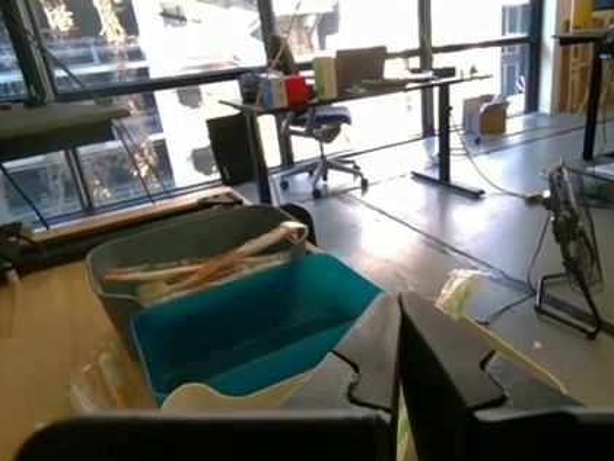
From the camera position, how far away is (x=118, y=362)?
17.69 inches

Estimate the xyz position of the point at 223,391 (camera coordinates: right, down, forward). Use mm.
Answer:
(-51, 101, 303)

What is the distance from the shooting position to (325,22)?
12.310 feet

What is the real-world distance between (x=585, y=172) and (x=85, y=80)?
10.895 ft

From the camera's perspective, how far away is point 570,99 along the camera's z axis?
4.797m

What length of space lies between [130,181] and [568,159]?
3351mm

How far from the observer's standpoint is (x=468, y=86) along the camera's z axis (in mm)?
4544

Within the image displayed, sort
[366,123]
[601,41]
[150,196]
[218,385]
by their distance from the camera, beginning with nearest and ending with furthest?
[218,385] < [601,41] < [150,196] < [366,123]

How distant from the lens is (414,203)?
306.2cm

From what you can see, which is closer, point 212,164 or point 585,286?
point 585,286

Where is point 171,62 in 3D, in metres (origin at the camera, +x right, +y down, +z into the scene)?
(-0.955, -1.200, 3.470)

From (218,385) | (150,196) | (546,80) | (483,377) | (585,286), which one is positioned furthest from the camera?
(546,80)

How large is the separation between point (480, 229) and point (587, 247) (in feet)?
3.127

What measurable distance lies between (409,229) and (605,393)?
4.802ft

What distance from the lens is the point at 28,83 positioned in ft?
4.482

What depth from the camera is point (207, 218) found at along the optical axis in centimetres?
56.0

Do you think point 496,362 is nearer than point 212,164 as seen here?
Yes

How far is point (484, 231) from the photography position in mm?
2552

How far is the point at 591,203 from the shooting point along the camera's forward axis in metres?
2.721

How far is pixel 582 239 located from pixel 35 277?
169.7cm

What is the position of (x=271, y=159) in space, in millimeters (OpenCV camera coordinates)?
(-263, -554, 3757)

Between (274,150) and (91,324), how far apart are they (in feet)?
10.811

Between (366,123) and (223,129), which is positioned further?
(366,123)
